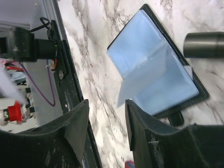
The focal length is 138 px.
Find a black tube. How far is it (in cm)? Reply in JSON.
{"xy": [206, 45], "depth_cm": 13.4}
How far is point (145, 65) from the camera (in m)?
0.205
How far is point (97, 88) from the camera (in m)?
0.317
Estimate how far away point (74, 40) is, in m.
0.374
